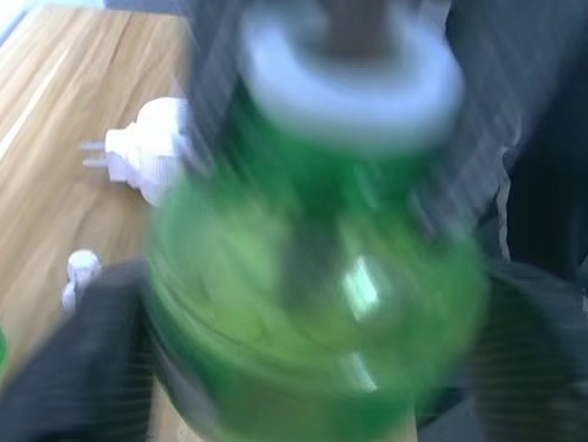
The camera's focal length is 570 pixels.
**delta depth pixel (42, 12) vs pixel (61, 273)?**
Around 19.9 cm, I think.

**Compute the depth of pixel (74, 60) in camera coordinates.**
Estimated at 43.1 cm.

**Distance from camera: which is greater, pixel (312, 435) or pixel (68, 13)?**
Pixel (68, 13) is the more distant one.

